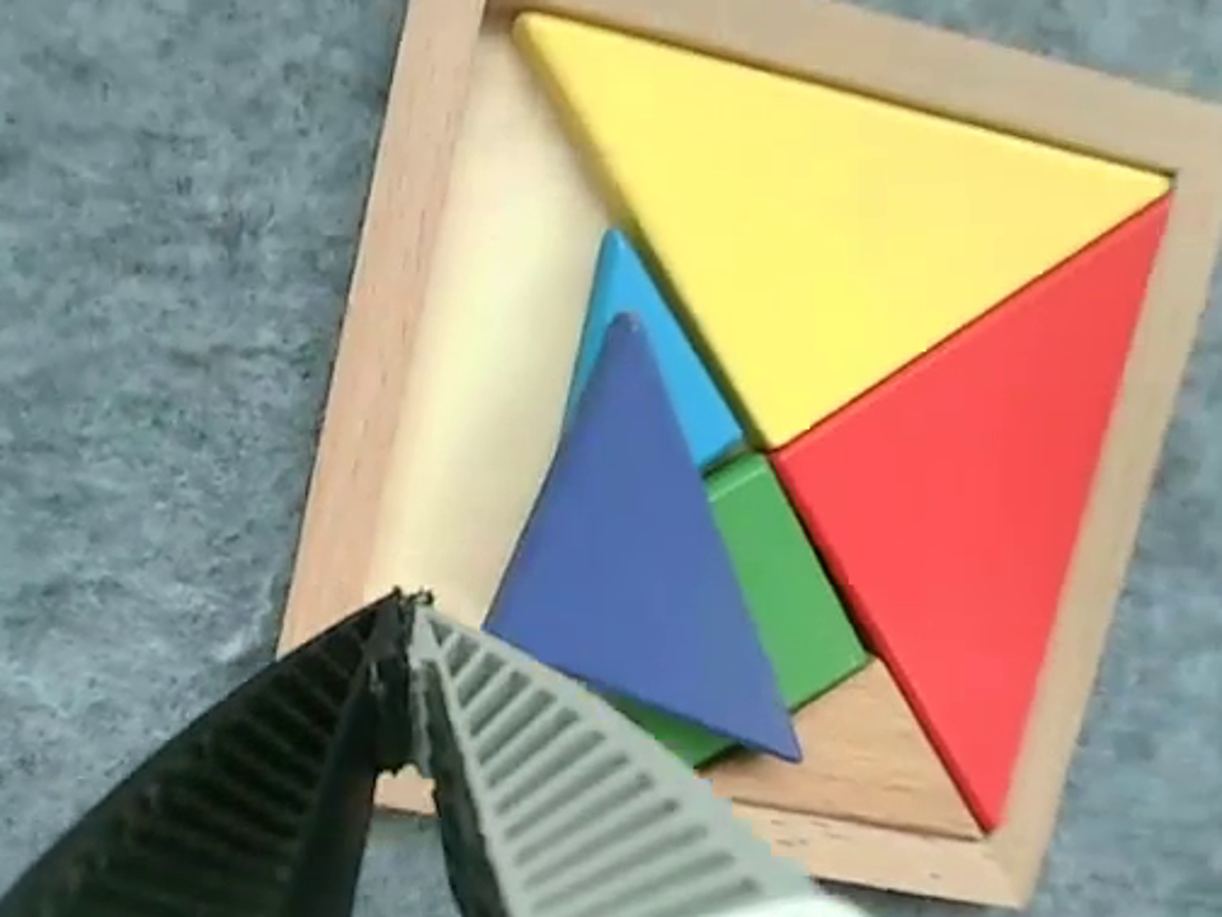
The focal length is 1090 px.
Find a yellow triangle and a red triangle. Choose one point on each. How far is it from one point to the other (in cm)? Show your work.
Yellow triangle: at (828, 224), depth ~ 15.2 cm
Red triangle: at (971, 515), depth ~ 15.9 cm
Offset across the image ~ 4.7 cm
Depth offset = 15.9 - 15.2 = 0.7 cm
Straight-line distance = sqrt(offset across the image**2 + depth offset**2) = sqrt(4.7**2 + 0.7**2) = 4.8 cm
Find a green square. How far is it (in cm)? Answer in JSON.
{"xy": [791, 605], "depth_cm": 15.8}
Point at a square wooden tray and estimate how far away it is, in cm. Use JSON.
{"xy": [389, 299], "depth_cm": 14.8}
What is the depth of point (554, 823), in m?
0.089
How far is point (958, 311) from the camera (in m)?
0.155
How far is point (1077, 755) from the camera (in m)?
0.176
